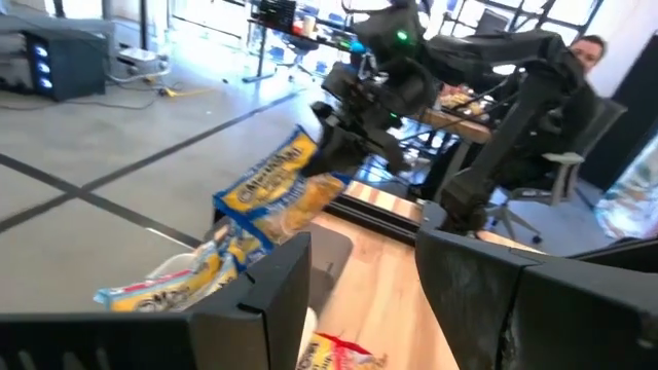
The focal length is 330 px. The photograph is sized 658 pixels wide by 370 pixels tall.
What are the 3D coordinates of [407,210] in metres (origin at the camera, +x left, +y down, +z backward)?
(-0.186, 0.053, -0.827)

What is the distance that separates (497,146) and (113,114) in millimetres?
2880

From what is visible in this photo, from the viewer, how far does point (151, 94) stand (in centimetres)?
317.6

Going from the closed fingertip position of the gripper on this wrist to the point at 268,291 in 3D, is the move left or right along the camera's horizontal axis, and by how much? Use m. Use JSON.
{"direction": "left", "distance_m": 0.023}

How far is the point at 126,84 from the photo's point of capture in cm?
320.4

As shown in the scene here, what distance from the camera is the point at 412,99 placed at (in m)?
0.426

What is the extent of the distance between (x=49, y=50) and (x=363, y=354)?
292.5cm

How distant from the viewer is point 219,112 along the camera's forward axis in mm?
3218

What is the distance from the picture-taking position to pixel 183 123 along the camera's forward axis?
2787 millimetres

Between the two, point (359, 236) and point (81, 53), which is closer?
point (359, 236)

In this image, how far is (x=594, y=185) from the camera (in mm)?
3518

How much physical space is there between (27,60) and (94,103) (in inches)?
18.22

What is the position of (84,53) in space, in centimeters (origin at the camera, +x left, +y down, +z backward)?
(187.9, -102.4, -249.4)

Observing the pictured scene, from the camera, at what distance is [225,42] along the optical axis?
468.3cm

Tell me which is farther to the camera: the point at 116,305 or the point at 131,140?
the point at 131,140

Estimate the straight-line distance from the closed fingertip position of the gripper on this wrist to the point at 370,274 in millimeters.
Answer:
514

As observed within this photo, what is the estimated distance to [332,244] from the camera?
54.8 cm

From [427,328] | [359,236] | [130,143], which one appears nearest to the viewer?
[427,328]

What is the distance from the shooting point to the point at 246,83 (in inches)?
167.75

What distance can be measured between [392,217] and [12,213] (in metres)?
1.775

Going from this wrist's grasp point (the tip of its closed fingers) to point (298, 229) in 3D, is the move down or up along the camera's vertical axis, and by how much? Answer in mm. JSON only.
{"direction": "down", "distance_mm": 36}

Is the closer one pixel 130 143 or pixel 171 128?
pixel 130 143

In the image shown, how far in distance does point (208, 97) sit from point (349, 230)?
328.4 cm

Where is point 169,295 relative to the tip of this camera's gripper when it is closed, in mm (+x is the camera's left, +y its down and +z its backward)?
(180, 92, -235)

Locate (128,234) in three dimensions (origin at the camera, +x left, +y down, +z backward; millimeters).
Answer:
(984, 221, -1588)

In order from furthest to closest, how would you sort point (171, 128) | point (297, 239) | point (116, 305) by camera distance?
point (171, 128) > point (116, 305) > point (297, 239)

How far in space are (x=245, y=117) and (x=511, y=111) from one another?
2.946 m
